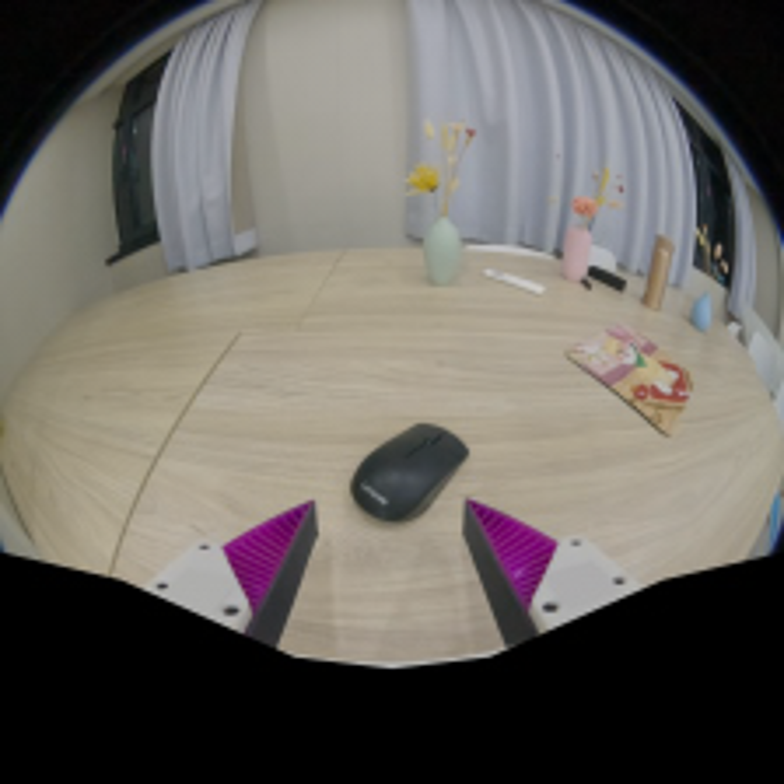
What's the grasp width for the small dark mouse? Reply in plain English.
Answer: Just about 2.2 inches.
